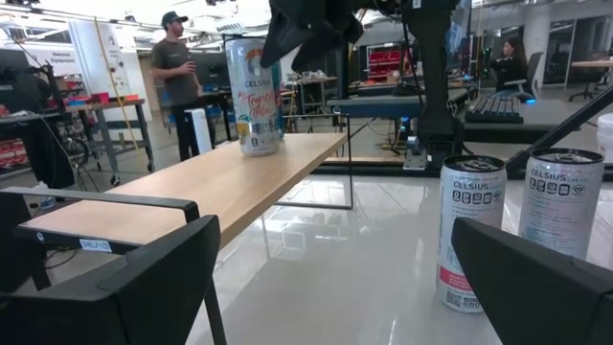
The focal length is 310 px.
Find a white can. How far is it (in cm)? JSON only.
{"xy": [250, 77], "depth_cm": 42.3}
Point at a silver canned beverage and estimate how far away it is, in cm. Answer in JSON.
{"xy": [565, 171], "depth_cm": 28.0}
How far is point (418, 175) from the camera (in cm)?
73.3
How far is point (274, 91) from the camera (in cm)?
44.8
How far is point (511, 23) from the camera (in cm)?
361.3
